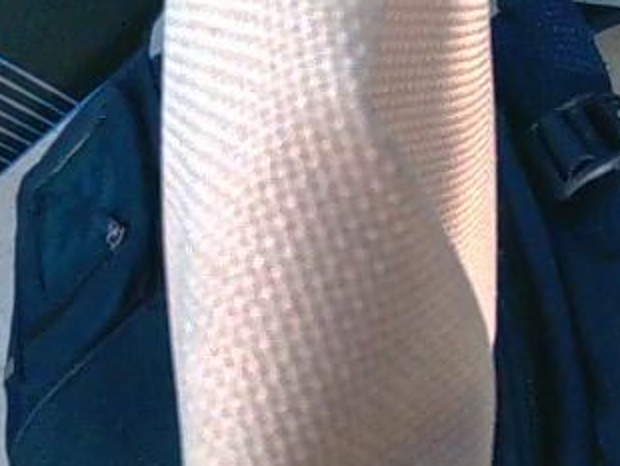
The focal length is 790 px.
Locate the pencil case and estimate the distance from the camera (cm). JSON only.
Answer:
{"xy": [329, 305], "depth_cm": 5.3}

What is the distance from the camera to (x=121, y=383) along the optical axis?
0.327 metres

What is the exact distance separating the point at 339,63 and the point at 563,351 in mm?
192

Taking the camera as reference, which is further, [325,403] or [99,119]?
[99,119]

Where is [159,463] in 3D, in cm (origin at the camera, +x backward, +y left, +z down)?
(-29.0, 5.7, 8.7)

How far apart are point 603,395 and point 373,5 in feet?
0.632

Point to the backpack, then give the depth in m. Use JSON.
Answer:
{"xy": [589, 405], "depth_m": 0.222}

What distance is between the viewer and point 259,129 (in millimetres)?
56

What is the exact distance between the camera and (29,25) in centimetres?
61.6

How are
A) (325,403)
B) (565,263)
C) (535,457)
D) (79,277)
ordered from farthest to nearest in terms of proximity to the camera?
(79,277)
(565,263)
(535,457)
(325,403)

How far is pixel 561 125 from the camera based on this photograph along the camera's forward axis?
0.898 feet

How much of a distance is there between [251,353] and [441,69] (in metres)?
0.028

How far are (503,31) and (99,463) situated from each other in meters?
0.238

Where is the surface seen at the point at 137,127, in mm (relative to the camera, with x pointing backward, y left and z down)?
(-422, 92, -56)

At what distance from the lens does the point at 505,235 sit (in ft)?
0.847

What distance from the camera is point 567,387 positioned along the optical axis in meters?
0.222

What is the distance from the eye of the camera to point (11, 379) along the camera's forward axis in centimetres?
44.9

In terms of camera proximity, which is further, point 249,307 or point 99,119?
point 99,119

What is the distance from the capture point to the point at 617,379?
0.224 metres
